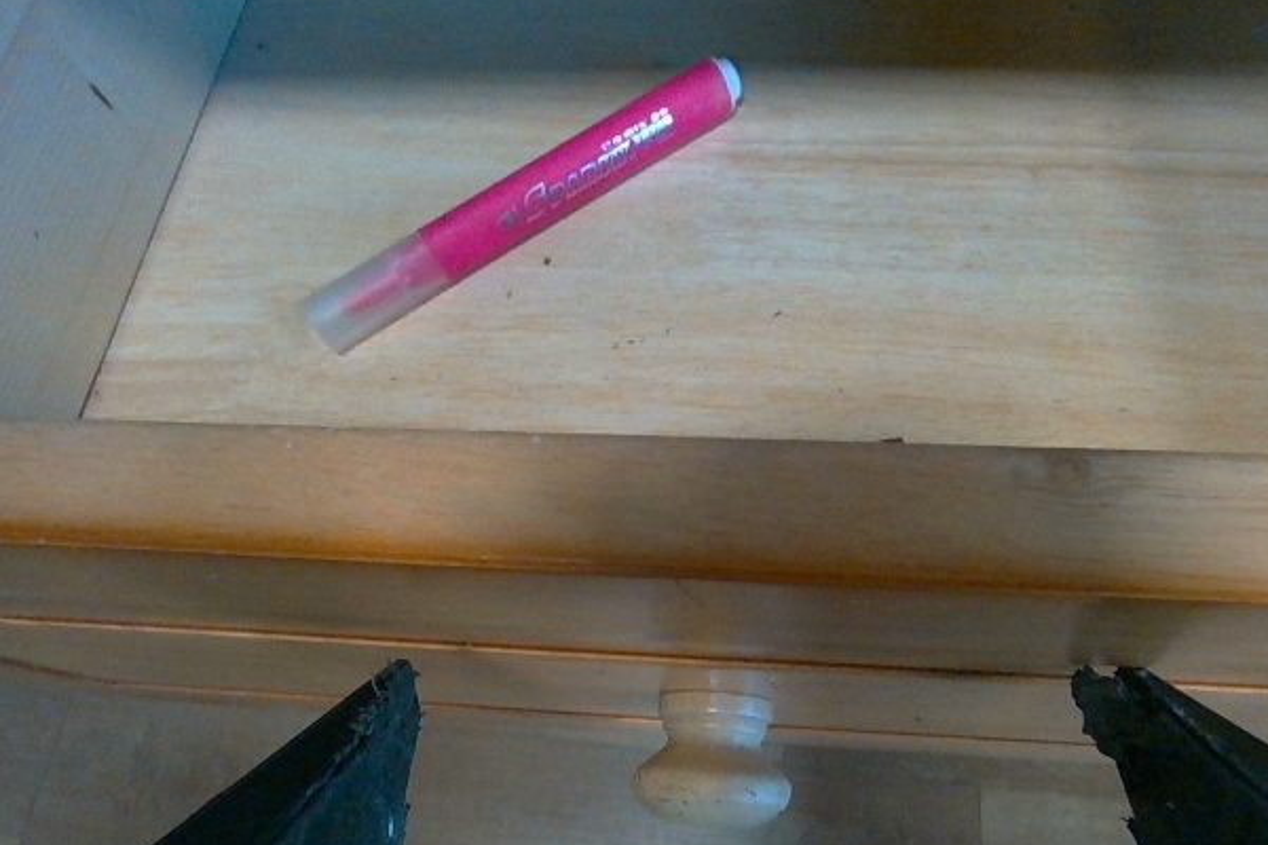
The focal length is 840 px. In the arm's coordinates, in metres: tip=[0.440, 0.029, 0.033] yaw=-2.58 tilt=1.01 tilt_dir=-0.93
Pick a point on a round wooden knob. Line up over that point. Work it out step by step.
Round wooden knob: pixel (713, 755)
Where the gripper would land: (743, 680)
Error right in the picture ≈ -0.005 m
Error up in the picture ≈ -0.004 m
Picture right, in the arm's axes = (cos(yaw), sin(yaw)) = (cos(-2.58), sin(-2.58)) = (-0.846, -0.533)
Picture up, in the arm's axes = (-sin(yaw), cos(yaw)) = (0.533, -0.846)
Move = error right × picture right + error up × picture up = -0.005 × (-0.846, -0.533) + (-0.004) × (0.533, -0.846) = (0.002, 0.006) m
Target = tip + move = (0.440, 0.029) + (0.002, 0.006) = (0.442, 0.035) m
Distance to move = √(0.002² + 0.006²) = 0.006 m
Lined up already (within 0.02 m)? 0.006 < 0.02, so yes
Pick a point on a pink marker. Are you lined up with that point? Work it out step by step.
Pink marker: pixel (531, 197)
Where the gripper would land: (743, 680)
Error right in the picture ≈ -0.053 m
Error up in the picture ≈ 0.139 m
Picture right, in the arm's axes = (cos(yaw), sin(yaw)) = (cos(-2.58), sin(-2.58)) = (-0.846, -0.533)
Picture up, in the arm's axes = (-sin(yaw), cos(yaw)) = (0.533, -0.846)
Move = error right × picture right + error up × picture up = -0.053 × (-0.846, -0.533) + 0.139 × (0.533, -0.846) = (0.119, -0.089) m
Target = tip + move = (0.440, 0.029) + (0.119, -0.089) = (0.559, -0.060) m
Distance to move = √(0.119² + (-0.089)²) = 0.149 m
Lined up (within 0.02 m)? 0.149 ≥ 0.02, so no
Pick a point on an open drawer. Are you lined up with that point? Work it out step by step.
Open drawer: pixel (637, 505)
Where the gripper would land: (743, 680)
Error right in the picture ≈ -0.009 m
Error up in the picture ≈ 0.009 m
Picture right, in the arm's axes = (cos(yaw), sin(yaw)) = (cos(-2.58), sin(-2.58)) = (-0.846, -0.533)
Picture up, in the arm's axes = (-sin(yaw), cos(yaw)) = (0.533, -0.846)
Move = error right × picture right + error up × picture up = -0.009 × (-0.846, -0.533) + 0.009 × (0.533, -0.846) = (0.012, -0.003) m
Target = tip + move = (0.440, 0.029) + (0.012, -0.003) = (0.452, 0.026) m
Distance to move = √(0.012² + (-0.003)²) = 0.012 m
Lined up (within 0.02 m)? 0.012 < 0.02, so yes
